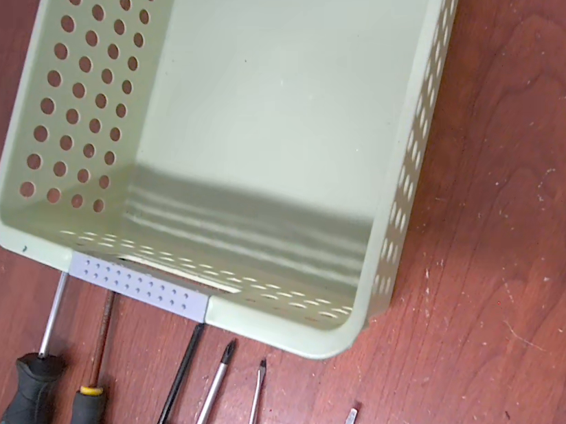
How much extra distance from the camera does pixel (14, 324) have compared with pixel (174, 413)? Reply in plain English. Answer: Taking pixel (174, 413) as the reference, pixel (14, 324) is farther away by 75 mm.
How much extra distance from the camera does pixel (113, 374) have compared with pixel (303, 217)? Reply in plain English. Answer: Taking pixel (303, 217) as the reference, pixel (113, 374) is farther away by 52 mm.
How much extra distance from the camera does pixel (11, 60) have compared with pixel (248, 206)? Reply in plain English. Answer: Taking pixel (248, 206) as the reference, pixel (11, 60) is farther away by 123 mm.
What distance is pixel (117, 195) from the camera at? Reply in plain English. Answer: The camera is separated from pixel (117, 195) by 322 mm.
